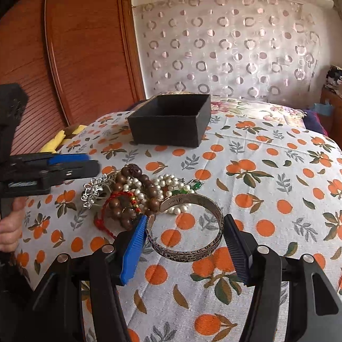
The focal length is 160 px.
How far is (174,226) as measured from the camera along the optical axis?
167mm

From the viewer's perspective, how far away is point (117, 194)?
17.8 centimetres

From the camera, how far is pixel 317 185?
16.0 centimetres

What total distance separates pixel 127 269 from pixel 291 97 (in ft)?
7.419

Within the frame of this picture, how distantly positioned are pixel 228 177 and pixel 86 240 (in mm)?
199

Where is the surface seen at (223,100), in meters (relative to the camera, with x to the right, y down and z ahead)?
(0.425, -0.593, 1.213)

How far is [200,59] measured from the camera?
1.693m

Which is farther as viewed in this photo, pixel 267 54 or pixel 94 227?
pixel 267 54

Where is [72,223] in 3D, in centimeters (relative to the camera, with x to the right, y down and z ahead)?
(-13.9, 7.1, 18.9)

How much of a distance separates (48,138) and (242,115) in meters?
1.240

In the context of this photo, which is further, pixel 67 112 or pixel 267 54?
pixel 267 54

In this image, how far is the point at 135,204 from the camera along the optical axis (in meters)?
0.167

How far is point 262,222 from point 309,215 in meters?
0.068

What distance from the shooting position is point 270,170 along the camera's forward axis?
0.200m

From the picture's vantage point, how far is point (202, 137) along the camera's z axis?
0.912 feet

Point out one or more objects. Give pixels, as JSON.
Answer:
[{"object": "silver cuff bangle", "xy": [186, 229]}, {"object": "wooden headboard", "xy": [62, 65]}]

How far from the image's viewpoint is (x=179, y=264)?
0.133 meters

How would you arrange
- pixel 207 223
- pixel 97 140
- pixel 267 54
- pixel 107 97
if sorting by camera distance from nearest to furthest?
pixel 207 223 < pixel 97 140 < pixel 107 97 < pixel 267 54
